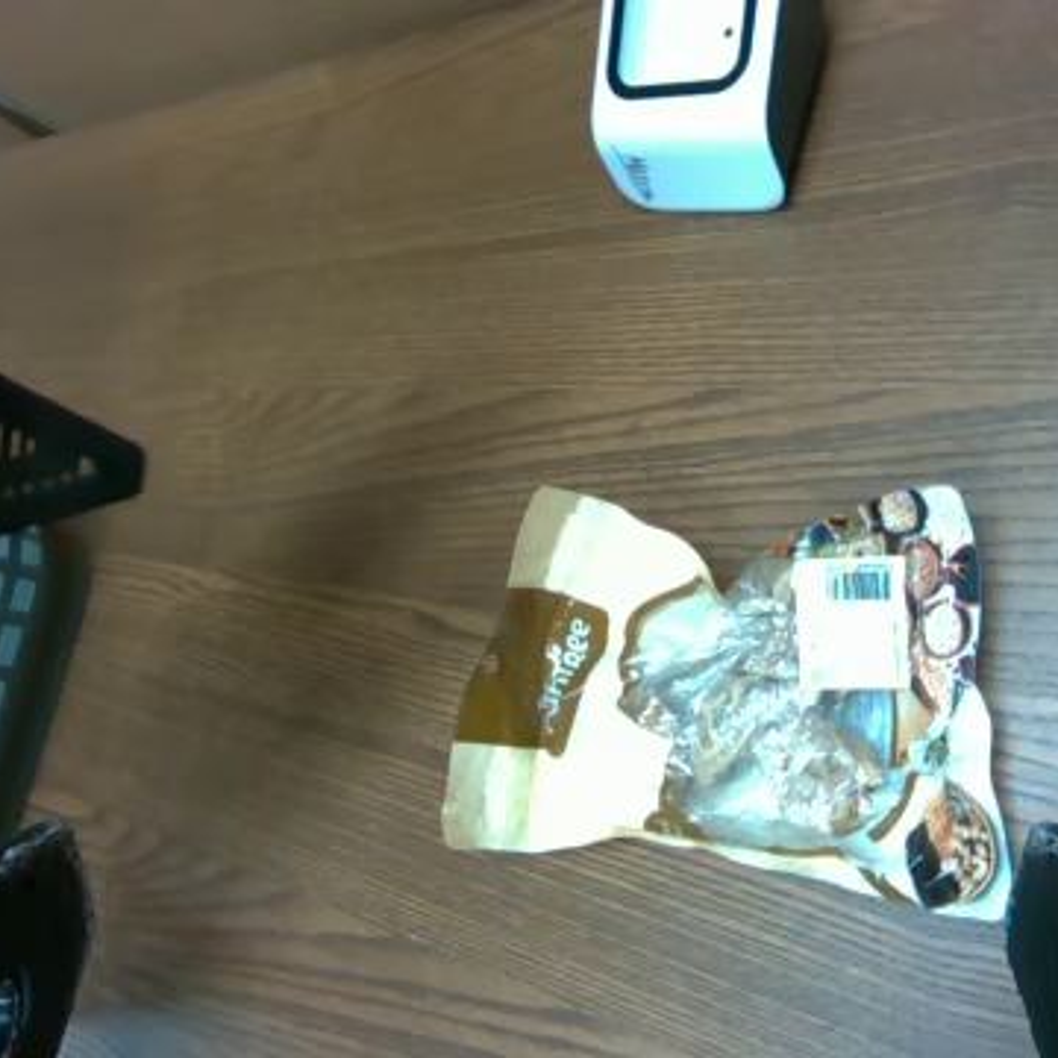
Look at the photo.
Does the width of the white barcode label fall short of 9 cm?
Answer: Yes
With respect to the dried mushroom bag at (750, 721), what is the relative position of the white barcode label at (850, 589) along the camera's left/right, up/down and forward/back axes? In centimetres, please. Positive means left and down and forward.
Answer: -3.6, -5.2, -0.9
